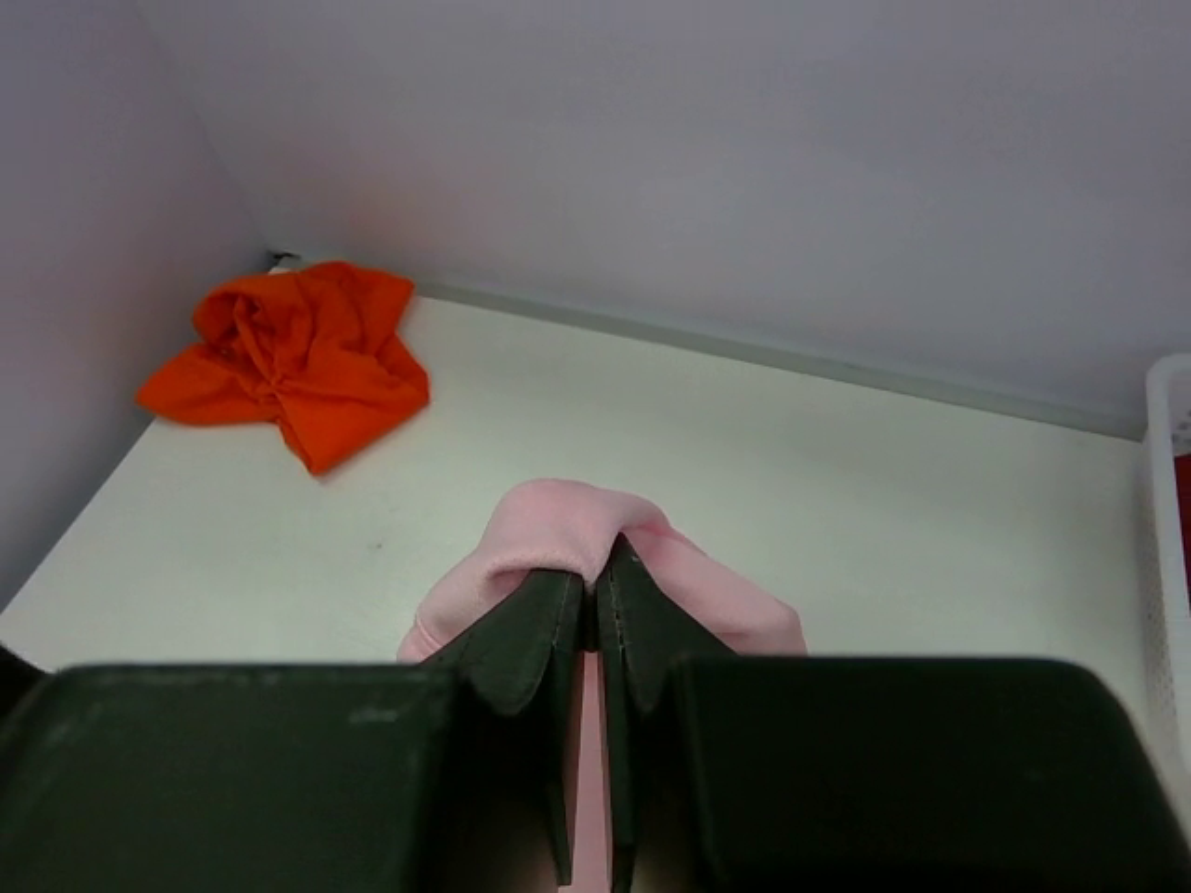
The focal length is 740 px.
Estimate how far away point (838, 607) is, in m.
0.568
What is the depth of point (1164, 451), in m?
0.508
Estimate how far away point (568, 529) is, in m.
0.131
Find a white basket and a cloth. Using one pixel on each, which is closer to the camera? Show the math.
White basket: pixel (1167, 382), depth ≈ 54.2 cm
Cloth: pixel (300, 352), depth ≈ 69.9 cm
Compare the depths: 54.2 < 69.9
Answer: white basket
